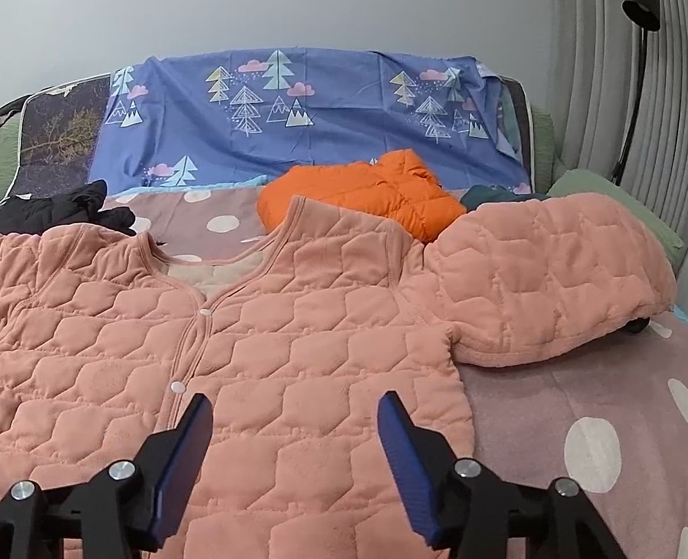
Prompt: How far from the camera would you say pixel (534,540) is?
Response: 5.9 centimeters

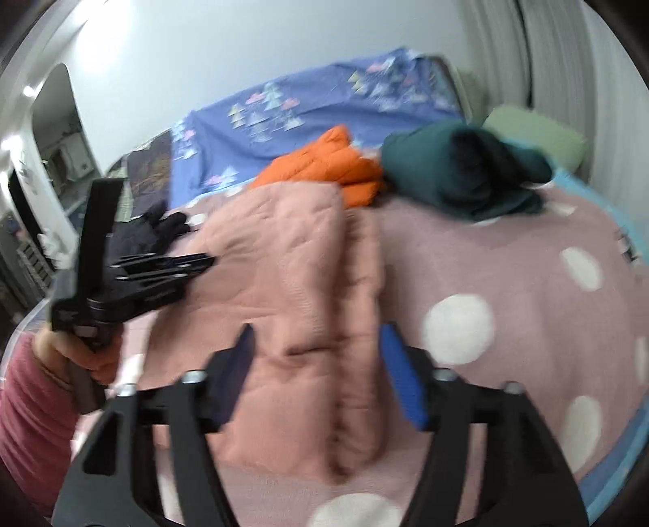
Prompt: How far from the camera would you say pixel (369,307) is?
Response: 18.8 centimeters

